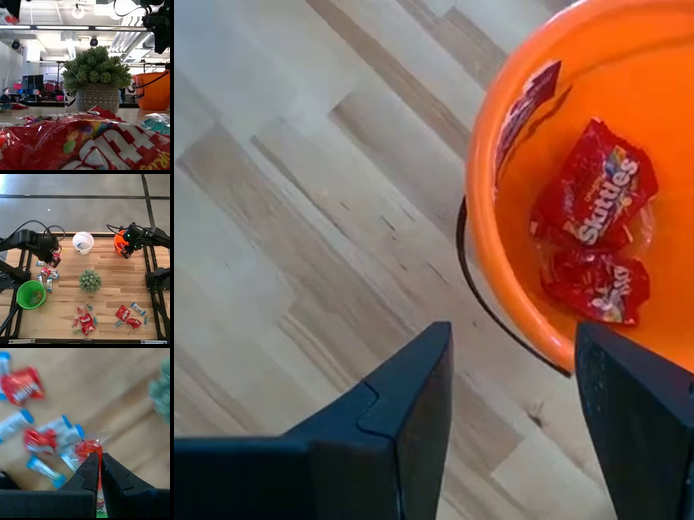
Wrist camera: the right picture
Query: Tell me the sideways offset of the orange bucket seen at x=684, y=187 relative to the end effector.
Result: right: 11.7 centimeters
